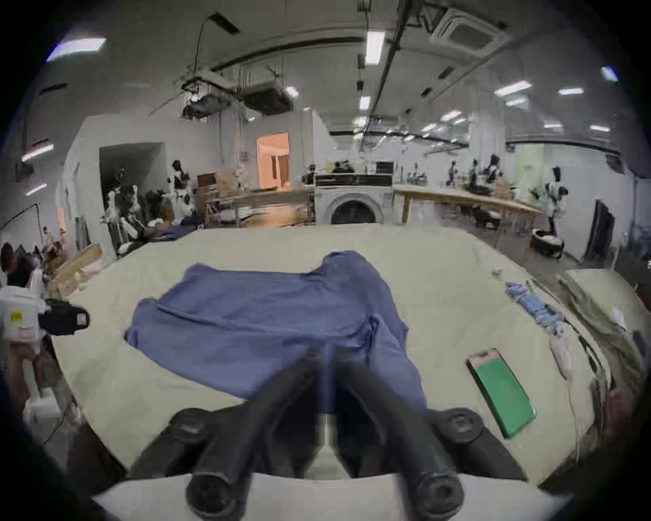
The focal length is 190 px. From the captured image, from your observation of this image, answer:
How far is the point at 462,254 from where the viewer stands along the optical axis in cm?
61.5

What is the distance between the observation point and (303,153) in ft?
18.222

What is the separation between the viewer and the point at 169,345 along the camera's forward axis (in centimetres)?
27.2

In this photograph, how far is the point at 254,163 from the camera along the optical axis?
572.2cm

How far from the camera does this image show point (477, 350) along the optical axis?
24.8cm

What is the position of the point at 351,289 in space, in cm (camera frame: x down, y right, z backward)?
(6.3, 5.8, -42.4)

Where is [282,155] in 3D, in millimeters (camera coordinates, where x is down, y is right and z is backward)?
(-3463, -1429, -5678)

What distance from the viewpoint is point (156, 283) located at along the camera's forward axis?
484mm

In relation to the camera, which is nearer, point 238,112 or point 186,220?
point 186,220

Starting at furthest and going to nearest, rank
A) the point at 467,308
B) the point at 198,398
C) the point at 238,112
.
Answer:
the point at 238,112 > the point at 467,308 > the point at 198,398

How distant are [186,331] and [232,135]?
6565mm

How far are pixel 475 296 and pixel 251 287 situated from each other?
0.565 metres

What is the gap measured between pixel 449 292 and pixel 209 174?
609.1cm

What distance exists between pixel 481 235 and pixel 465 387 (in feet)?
12.019

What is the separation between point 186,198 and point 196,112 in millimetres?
3288

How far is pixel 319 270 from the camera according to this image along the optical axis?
0.487 metres

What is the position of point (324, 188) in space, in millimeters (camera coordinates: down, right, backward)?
(-529, -9, -1343)

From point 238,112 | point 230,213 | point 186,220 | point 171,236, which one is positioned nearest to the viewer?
point 171,236

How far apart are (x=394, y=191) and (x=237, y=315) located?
1.313 metres

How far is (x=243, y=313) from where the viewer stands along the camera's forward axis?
36.8 cm

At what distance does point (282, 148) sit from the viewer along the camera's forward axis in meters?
5.557

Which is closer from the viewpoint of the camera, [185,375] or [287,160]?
[185,375]

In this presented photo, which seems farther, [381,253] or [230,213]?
[230,213]
